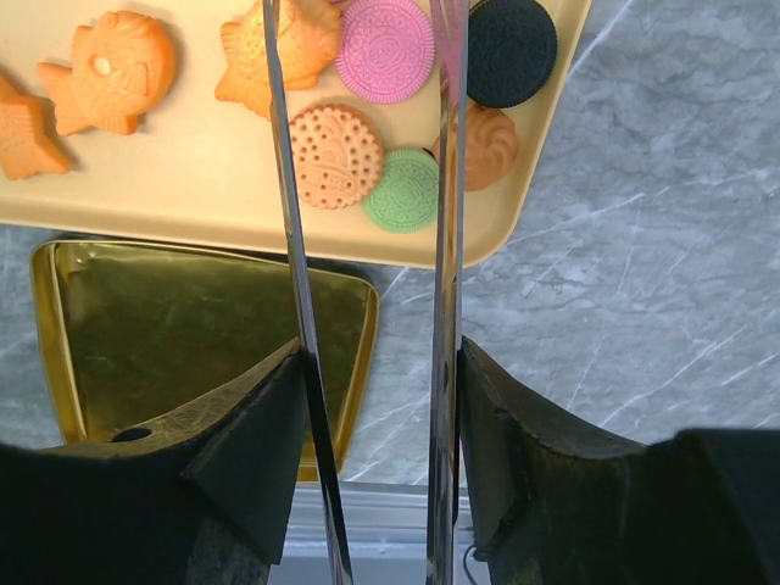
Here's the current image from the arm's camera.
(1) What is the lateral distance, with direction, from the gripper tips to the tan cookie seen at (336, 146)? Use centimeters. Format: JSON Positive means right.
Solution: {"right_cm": -2.4}
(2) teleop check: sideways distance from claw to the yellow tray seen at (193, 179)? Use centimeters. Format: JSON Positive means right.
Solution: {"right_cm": -9.4}
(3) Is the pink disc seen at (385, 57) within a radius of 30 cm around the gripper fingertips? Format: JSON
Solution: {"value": true}
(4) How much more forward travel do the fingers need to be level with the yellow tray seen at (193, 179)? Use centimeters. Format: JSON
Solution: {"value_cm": 10.5}
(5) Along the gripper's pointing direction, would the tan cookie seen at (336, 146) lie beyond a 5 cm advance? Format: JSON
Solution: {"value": true}
